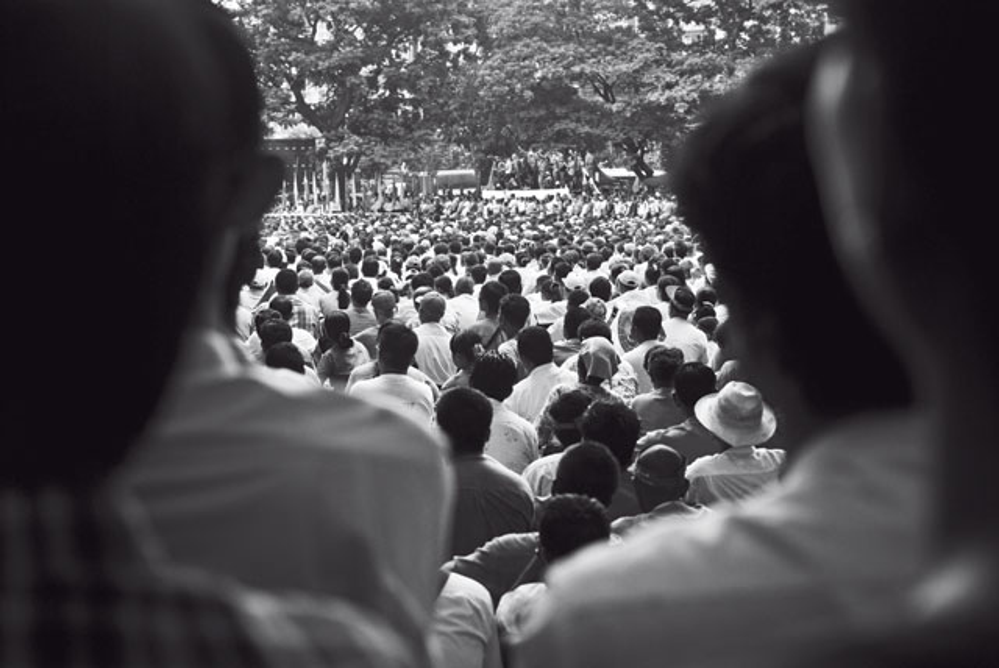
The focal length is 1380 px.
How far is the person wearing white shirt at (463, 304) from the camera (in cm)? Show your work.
Edges: (457, 277), (468, 327)
Physical span ≈ 37.3 cm
Span in the image = √((468 - 457)² + (327 - 277)²) = 51 px
Distance from the camera = focal length · physical span / span in the image = 1380 · 37.3 / 51 = 1009.3 cm
